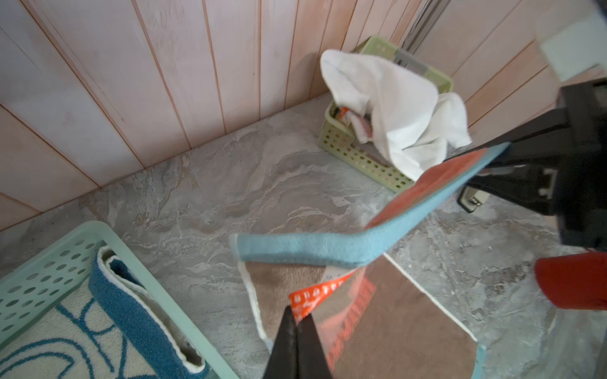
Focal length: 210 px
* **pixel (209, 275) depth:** 30.5 centimeters
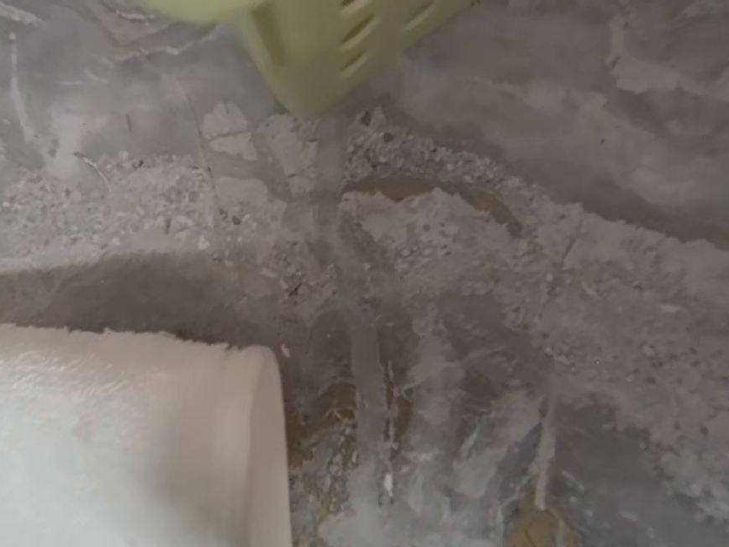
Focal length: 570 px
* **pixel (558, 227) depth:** 14.3 centimeters
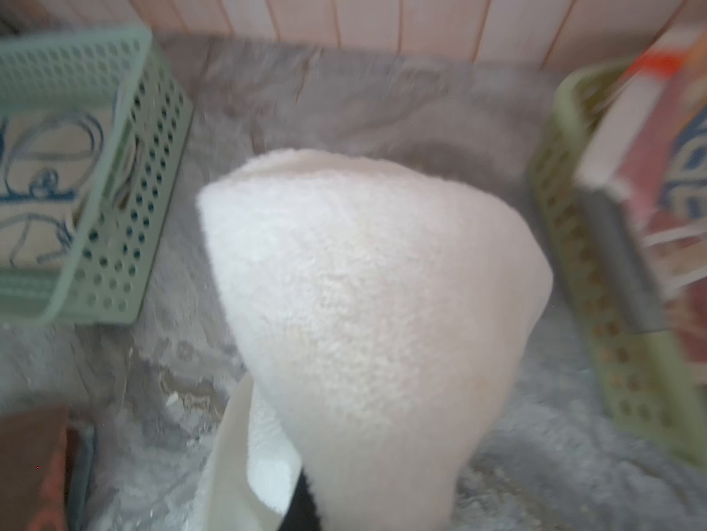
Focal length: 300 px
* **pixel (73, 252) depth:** 20.2 centimeters
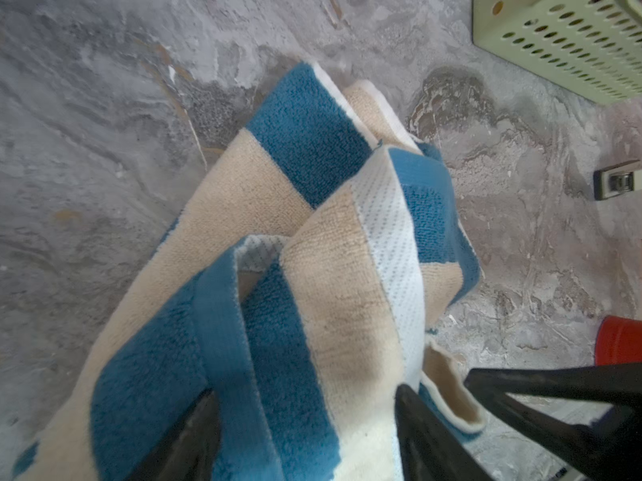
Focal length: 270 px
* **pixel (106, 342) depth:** 10.2 centimeters
